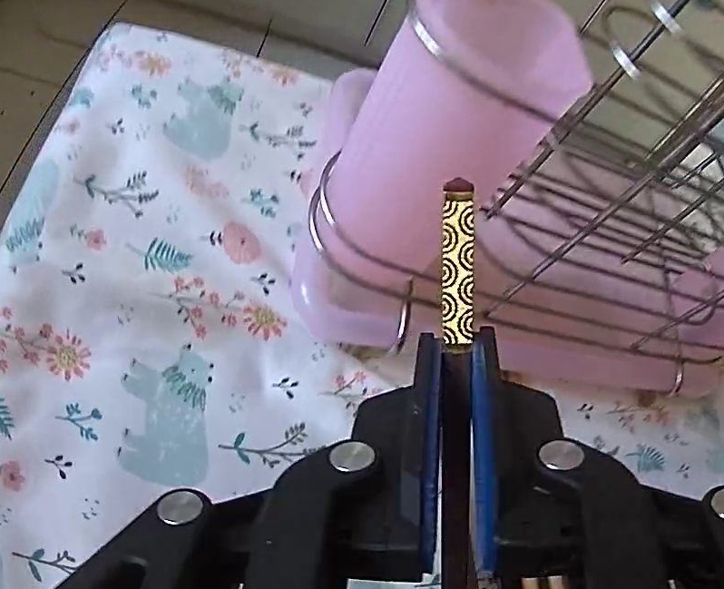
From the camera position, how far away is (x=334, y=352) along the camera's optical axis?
262 millimetres

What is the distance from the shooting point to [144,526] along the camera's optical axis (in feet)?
0.248

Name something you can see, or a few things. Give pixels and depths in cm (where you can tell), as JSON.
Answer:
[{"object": "floral cloth", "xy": [119, 332], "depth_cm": 23.2}, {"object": "pink utensil cup", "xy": [473, 96], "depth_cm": 14.6}, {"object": "metal dish rack", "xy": [709, 114]}]

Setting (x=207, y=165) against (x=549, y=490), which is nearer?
(x=549, y=490)

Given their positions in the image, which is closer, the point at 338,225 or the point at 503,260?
the point at 338,225

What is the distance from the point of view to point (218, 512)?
0.274 ft

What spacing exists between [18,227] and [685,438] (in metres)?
0.397

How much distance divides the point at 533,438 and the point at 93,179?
0.808ft

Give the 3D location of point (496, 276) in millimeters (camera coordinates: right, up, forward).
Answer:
(62, 8, 254)

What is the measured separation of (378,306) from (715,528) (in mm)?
190

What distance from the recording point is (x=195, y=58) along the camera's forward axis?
31.3cm

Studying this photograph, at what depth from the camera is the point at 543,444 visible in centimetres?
8.9

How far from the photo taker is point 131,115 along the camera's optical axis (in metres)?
0.277

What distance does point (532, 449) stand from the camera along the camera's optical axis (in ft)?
0.291

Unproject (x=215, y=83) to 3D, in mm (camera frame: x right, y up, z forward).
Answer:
(-91, 122, 310)

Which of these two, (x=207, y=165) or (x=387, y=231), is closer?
(x=387, y=231)

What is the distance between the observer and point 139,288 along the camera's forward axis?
0.241m

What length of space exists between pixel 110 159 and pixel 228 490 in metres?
0.170
